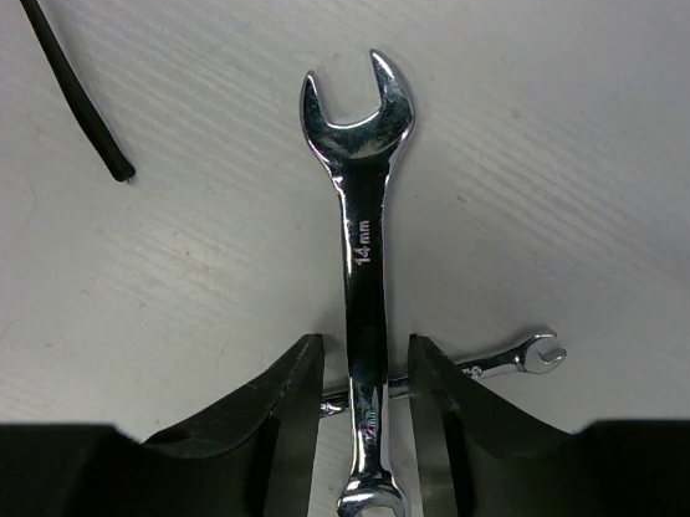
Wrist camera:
In this image, is the large wrench @ [358, 154] less than 10 cm from the tips of the fingers? Return JSON.

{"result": true}

Euclidean distance, fingertips → the silver wrench @ [537, 354]? Report lengths in centimeters. Return JSON.

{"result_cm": 5.3}

